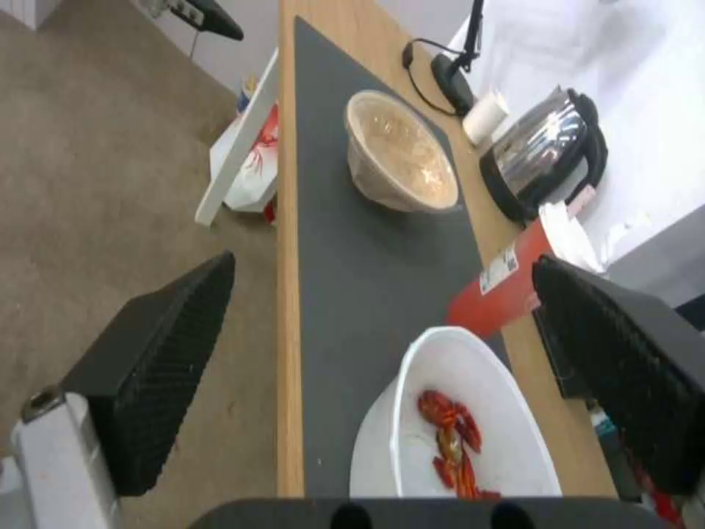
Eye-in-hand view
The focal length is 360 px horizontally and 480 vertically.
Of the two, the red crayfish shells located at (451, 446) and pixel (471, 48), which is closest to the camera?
red crayfish shells located at (451, 446)

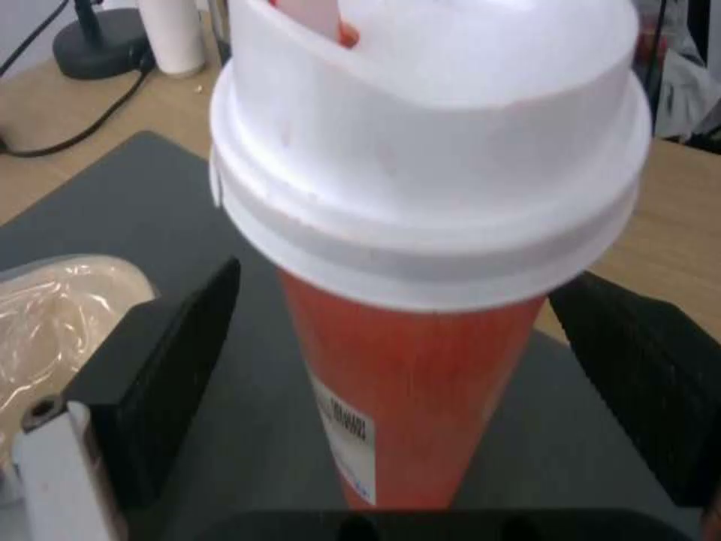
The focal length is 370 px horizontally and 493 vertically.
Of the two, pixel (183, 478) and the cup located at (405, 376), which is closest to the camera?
cup located at (405, 376)

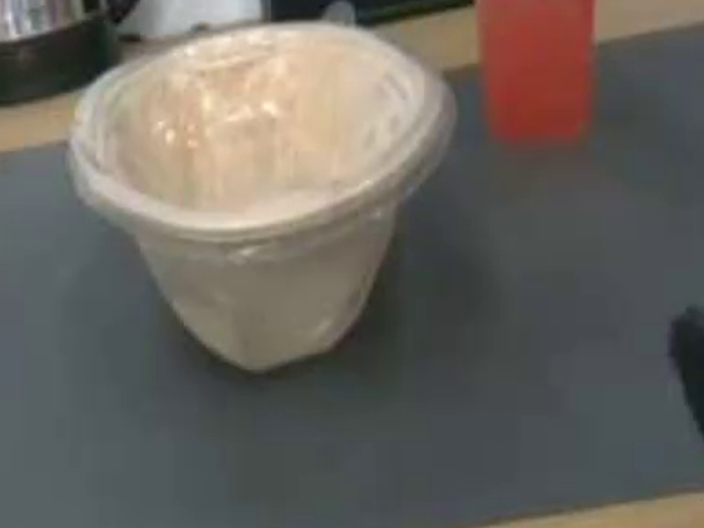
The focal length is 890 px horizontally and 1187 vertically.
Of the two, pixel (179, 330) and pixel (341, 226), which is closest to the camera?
pixel (341, 226)

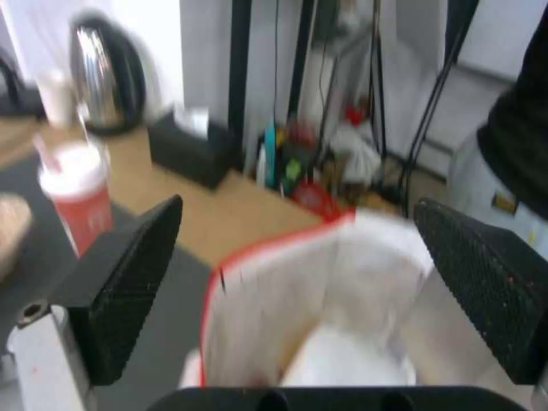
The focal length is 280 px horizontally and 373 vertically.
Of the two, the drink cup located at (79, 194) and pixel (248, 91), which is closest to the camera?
drink cup located at (79, 194)

